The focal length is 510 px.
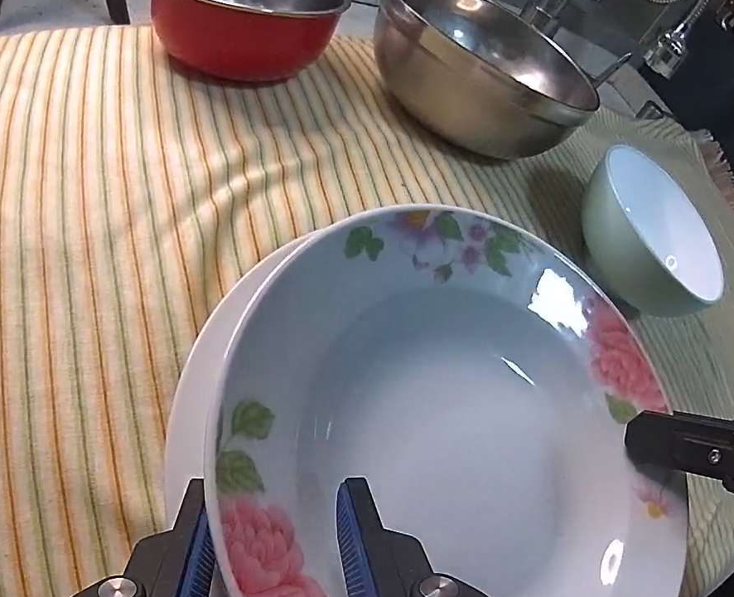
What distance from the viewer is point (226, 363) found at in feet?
0.376

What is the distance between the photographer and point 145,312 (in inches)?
6.58

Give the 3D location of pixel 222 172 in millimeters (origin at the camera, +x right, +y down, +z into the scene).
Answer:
(-62, -57, 213)

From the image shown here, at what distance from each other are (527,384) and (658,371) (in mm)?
156

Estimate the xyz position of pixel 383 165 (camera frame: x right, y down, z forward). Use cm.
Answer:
(1.0, -6.9, 26.1)

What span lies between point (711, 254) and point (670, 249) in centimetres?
3.0

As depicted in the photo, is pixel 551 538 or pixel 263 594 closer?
pixel 263 594

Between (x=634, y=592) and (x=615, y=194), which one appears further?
(x=615, y=194)

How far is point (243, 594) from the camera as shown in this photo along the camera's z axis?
0.302 feet

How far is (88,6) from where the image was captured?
1.042 ft

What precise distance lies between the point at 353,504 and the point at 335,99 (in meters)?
0.241

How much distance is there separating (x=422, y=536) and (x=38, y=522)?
0.120 metres

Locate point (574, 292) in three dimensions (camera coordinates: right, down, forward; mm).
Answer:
(82, -4, 188)

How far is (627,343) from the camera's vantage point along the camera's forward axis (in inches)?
7.27

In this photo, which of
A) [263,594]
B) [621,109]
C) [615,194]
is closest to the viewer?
[263,594]

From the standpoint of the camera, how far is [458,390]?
174 mm

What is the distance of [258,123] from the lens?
0.245m

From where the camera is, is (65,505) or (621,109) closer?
(65,505)

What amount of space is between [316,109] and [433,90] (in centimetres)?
6.6

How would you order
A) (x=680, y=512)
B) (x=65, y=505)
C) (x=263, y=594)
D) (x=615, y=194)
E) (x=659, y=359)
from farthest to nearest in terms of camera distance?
1. (x=659, y=359)
2. (x=615, y=194)
3. (x=680, y=512)
4. (x=65, y=505)
5. (x=263, y=594)

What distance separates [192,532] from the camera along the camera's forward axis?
8.7 centimetres

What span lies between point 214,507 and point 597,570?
5.73 inches

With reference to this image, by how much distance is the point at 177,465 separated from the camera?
12.1 cm
